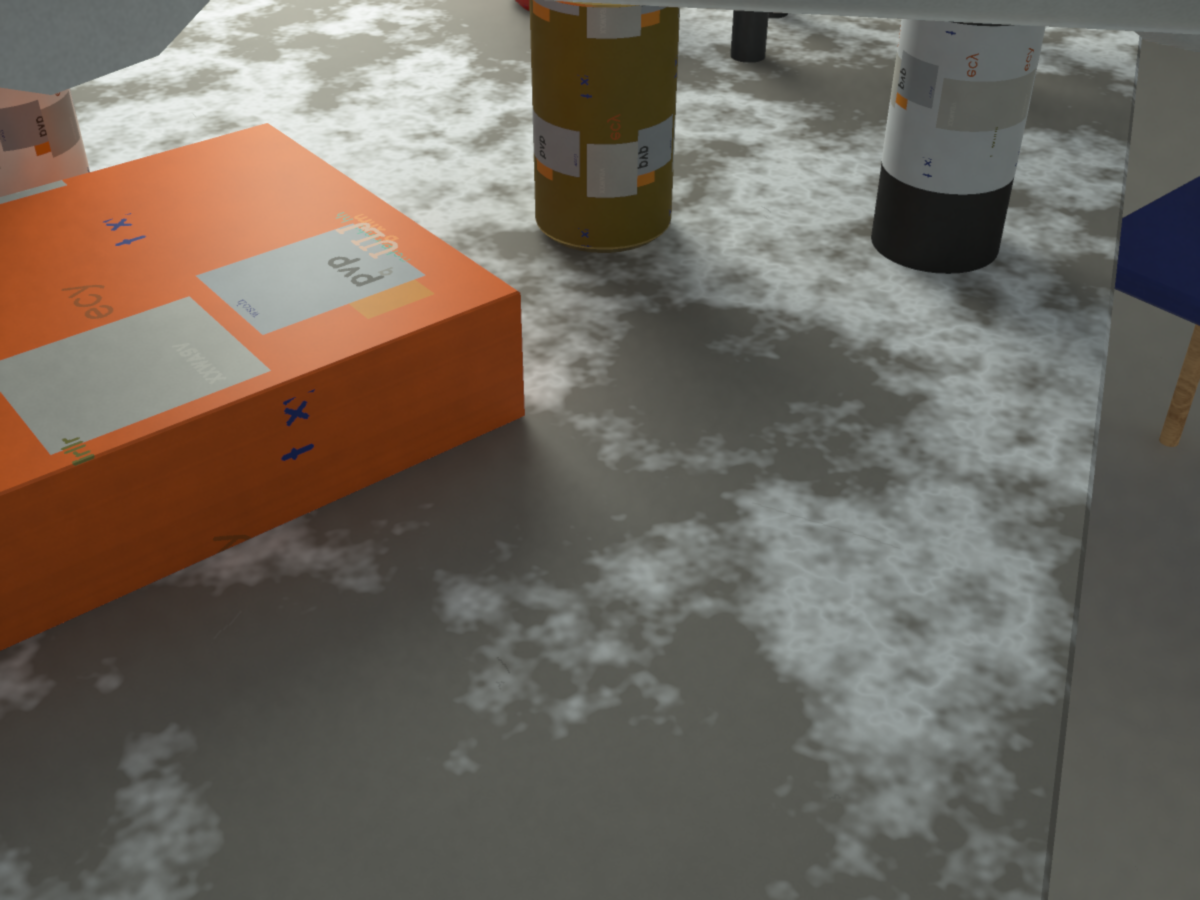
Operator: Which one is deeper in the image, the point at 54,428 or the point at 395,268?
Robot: point at 395,268
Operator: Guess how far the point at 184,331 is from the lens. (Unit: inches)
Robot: 18.4
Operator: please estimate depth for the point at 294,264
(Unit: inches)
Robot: 19.9
